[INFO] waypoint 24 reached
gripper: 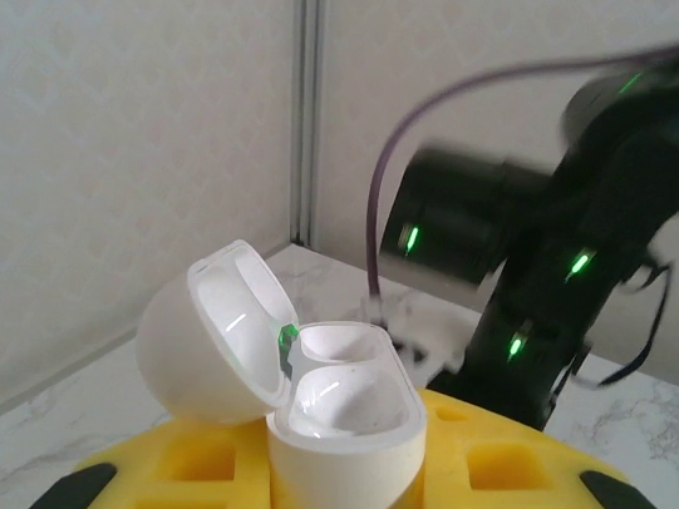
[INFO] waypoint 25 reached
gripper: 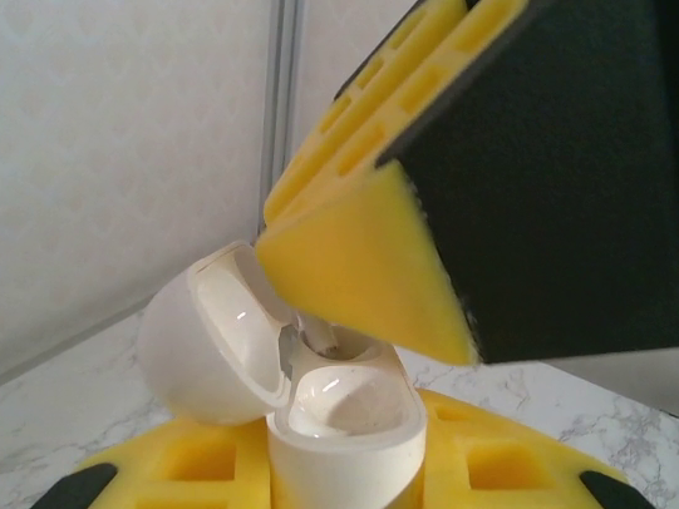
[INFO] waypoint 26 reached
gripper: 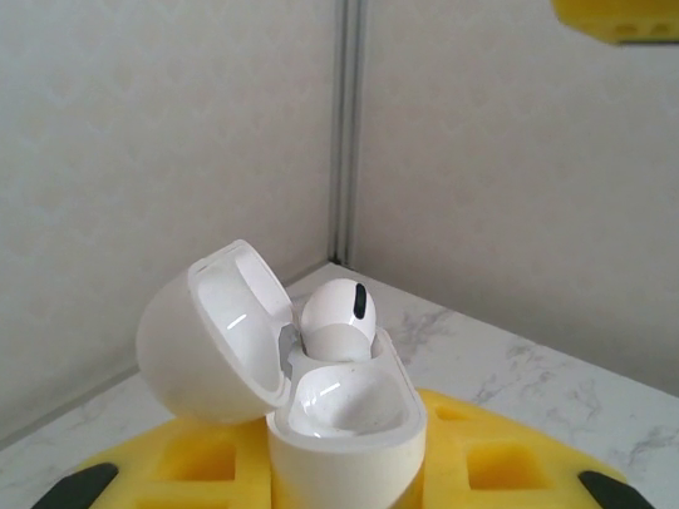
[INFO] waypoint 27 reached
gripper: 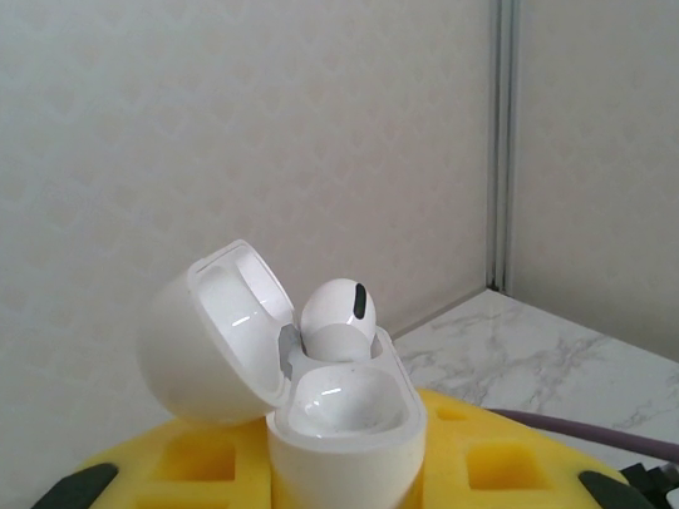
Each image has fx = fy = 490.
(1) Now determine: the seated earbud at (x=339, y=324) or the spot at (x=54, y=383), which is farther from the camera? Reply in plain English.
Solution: The spot at (x=54, y=383).
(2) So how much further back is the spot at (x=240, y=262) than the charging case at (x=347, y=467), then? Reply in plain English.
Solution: 34 millimeters behind.
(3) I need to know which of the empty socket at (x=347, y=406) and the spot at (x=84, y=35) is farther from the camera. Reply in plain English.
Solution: That would be the spot at (x=84, y=35).
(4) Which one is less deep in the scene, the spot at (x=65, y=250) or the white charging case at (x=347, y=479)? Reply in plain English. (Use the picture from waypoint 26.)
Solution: I'd say the white charging case at (x=347, y=479).
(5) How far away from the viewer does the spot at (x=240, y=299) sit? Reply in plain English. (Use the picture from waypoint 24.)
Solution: 80 millimeters from the camera.
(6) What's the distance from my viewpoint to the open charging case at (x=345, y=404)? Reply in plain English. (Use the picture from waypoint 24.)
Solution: 72 millimeters from the camera.
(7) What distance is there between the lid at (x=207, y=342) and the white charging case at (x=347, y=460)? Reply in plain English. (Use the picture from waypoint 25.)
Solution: Roughly 20 millimeters in a straight line.
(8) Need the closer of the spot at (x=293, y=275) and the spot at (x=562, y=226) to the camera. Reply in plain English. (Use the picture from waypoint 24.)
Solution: The closer one is the spot at (x=562, y=226).
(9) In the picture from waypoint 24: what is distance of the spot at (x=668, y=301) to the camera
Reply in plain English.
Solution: Roughly 619 millimeters from the viewpoint.
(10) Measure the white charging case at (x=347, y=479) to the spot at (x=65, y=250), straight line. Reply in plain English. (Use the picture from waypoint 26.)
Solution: ~525 millimeters
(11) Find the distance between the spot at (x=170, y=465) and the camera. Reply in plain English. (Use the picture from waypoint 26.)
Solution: About 66 millimeters.
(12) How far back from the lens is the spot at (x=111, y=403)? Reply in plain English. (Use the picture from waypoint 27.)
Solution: Estimated at 578 millimeters.
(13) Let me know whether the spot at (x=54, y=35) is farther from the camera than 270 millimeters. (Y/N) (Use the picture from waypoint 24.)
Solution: Y
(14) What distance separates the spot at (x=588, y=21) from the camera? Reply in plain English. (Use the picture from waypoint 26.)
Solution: It's 182 millimeters away.
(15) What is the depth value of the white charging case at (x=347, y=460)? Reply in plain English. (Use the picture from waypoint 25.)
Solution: 54 millimeters.
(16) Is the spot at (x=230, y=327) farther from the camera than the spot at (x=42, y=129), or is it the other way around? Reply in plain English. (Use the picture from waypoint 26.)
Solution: The spot at (x=42, y=129), I'd say.
